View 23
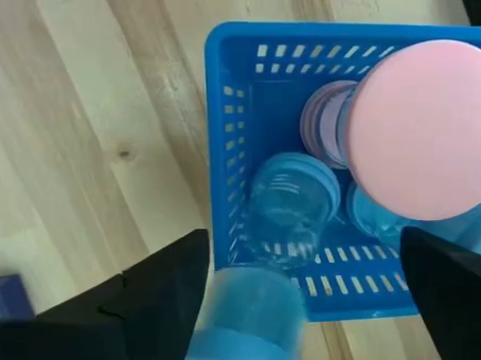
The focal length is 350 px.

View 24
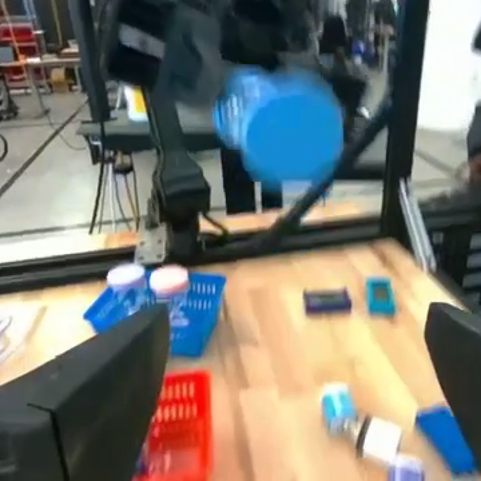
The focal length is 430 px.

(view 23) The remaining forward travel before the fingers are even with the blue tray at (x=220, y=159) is 1.6 centimetres.
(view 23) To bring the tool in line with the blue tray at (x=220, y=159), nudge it left.
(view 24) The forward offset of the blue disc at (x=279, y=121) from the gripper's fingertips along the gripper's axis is 9.2 centimetres.
